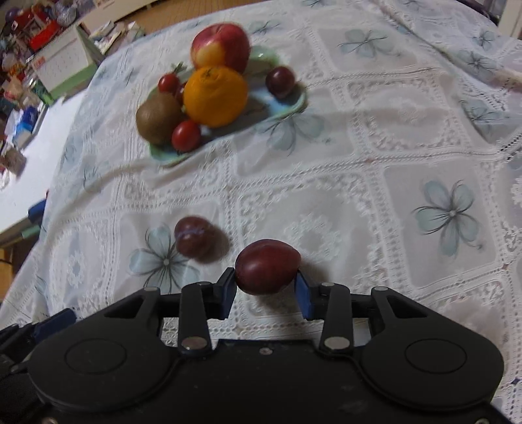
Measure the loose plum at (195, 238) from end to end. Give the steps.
True size ≈ 3.5 cm
Opposite edges: (195, 216), (195, 258)
Size in pixels = 258 − 216 = 42 px
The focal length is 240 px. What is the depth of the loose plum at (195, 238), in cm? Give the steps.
Depth = focal length × true size ÷ size in pixels = 240 × 3.5 ÷ 42 = 20.0 cm
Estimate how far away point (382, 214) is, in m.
0.19
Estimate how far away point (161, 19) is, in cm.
135.2
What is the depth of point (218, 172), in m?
0.23
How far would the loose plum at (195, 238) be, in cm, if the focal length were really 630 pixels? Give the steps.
Depth = focal length × true size ÷ size in pixels = 630 × 3.5 ÷ 42 = 52.5 cm
